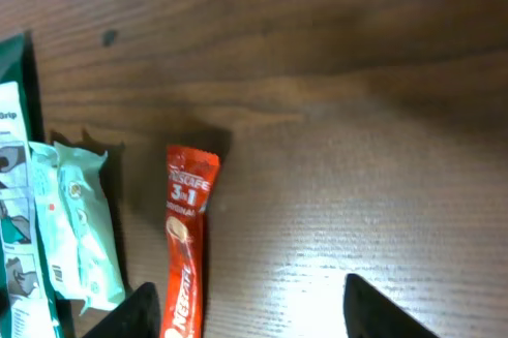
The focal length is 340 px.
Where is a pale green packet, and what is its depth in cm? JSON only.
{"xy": [70, 200], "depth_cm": 23.3}
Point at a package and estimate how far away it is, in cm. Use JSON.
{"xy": [191, 163], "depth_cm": 19.5}
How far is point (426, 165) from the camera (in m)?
0.160
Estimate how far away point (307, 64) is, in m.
0.180
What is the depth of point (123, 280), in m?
0.259
